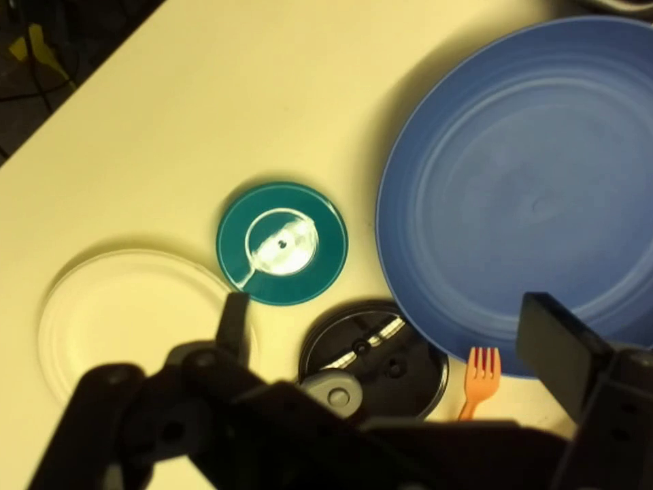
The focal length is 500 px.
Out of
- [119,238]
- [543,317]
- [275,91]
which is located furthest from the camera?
[119,238]

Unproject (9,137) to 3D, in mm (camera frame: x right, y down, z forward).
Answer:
(-760, -260, 1144)

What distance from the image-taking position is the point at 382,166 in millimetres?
375

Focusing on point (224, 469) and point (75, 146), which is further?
point (75, 146)

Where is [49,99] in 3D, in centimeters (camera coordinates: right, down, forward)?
(-63.6, -33.6, 110.1)

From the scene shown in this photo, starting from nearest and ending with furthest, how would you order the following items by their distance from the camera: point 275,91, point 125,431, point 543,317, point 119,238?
point 125,431 → point 543,317 → point 275,91 → point 119,238

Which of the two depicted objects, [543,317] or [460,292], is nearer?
[543,317]

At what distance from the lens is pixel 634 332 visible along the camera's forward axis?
0.402 meters

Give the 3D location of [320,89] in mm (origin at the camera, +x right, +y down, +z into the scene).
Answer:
(-5, -111, 356)

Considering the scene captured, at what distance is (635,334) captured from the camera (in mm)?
401

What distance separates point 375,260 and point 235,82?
170 mm

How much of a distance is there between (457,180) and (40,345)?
35.3 centimetres

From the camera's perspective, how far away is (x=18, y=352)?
0.403 meters

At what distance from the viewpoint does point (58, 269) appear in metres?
0.384

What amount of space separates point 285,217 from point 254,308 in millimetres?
80

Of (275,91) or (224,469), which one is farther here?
(275,91)

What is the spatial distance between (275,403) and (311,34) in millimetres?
308

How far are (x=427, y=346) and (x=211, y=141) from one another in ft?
0.763

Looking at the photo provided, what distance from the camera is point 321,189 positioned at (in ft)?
1.235

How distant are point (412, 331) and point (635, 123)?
0.218 metres

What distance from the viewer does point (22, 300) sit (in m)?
0.390

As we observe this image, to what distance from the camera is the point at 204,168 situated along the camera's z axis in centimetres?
36.7

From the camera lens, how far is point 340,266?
0.384 m
